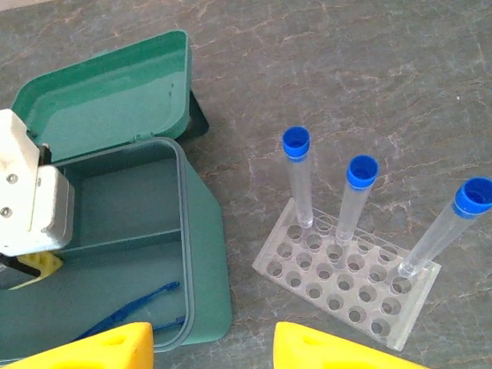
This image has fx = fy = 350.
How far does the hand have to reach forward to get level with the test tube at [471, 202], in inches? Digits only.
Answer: 2.9
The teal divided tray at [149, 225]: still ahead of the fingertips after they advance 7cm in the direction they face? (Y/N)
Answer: Y
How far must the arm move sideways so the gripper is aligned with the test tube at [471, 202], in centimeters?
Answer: right: 11.8
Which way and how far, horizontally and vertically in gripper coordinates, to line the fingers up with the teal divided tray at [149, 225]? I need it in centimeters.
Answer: left: 5.2, then down: 6.4
